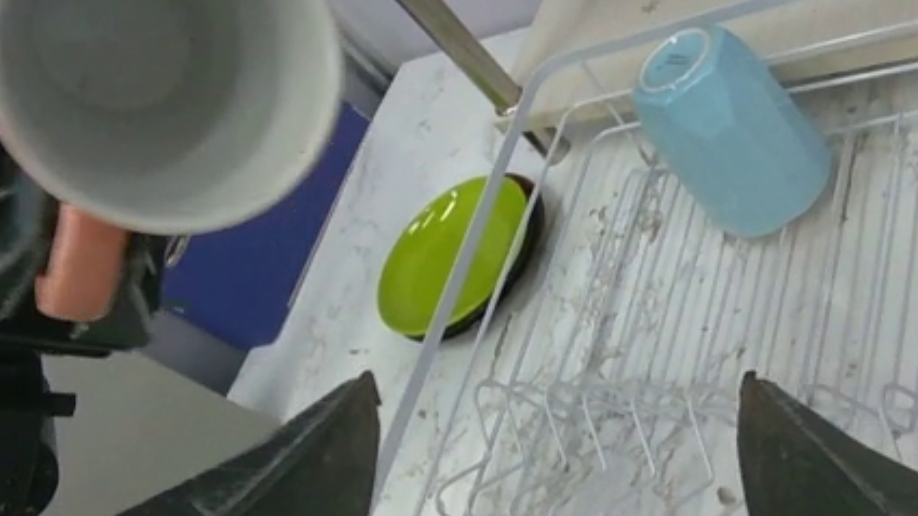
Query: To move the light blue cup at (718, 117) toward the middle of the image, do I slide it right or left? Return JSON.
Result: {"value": "left"}
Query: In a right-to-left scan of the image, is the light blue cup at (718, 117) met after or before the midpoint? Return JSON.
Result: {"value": "before"}
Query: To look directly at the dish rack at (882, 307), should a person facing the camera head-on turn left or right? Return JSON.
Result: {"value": "left"}
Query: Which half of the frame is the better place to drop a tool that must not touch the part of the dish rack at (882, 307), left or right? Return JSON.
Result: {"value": "left"}
